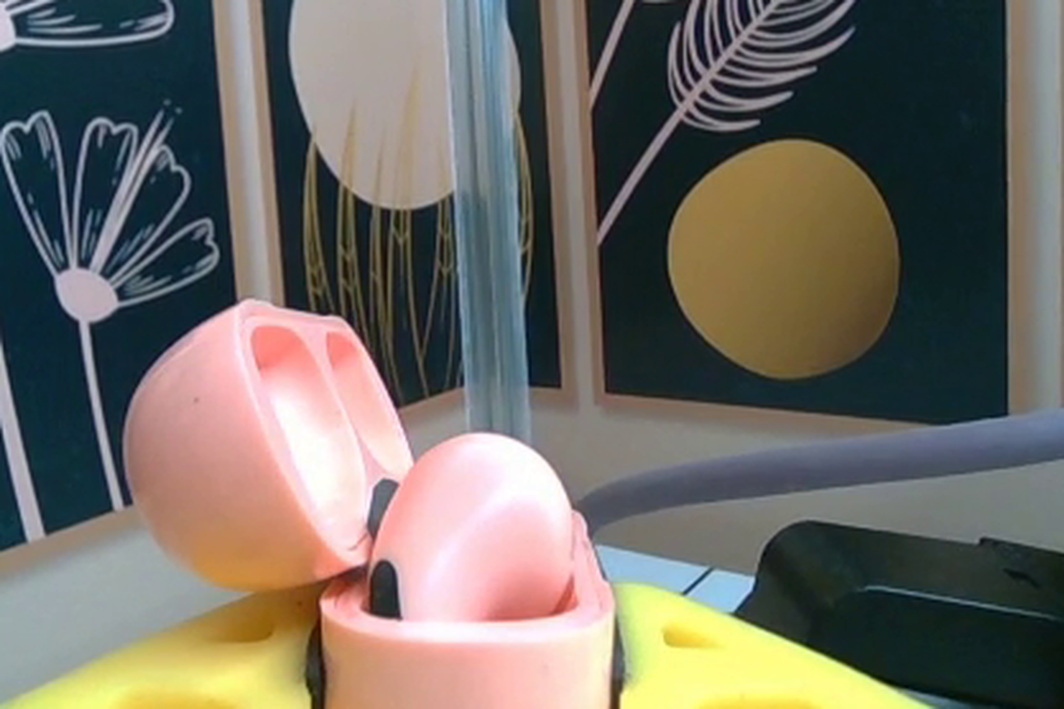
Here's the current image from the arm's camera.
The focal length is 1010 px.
Question: Which way does the salmon-pink charging case at 264,429 need to move, left or right, to be horizontally centred in the photo?
Answer: right

Question: Check this for me: is the salmon-pink charging case at 264,429 wider than 1.6 in? Write 1 for yes and 0 for no.
Answer: 0

Question: Keeping the salmon-pink earbud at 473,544 where it is, which way must the salmon-pink charging case at 264,429 be moved to reach it, right or left?
Answer: right

